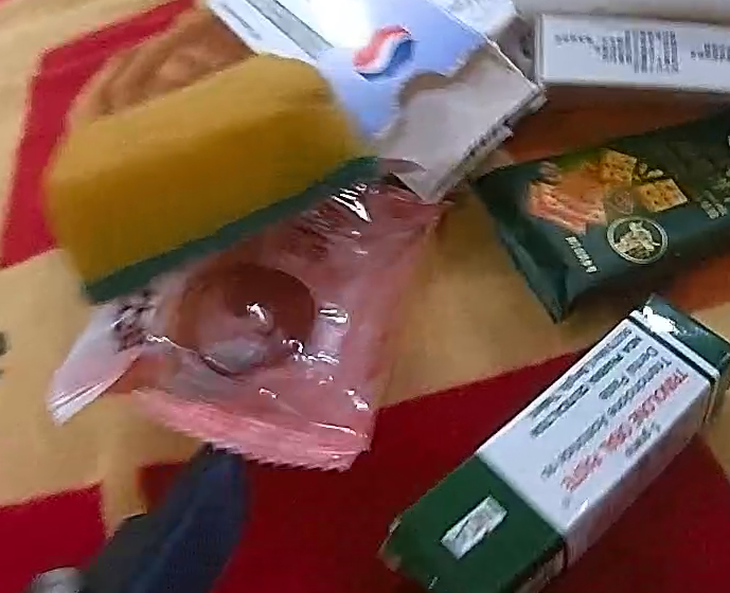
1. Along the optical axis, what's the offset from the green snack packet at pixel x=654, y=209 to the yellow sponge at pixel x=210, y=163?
-31 mm.
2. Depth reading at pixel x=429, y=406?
146 mm.
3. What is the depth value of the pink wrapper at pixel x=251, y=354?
125 mm.
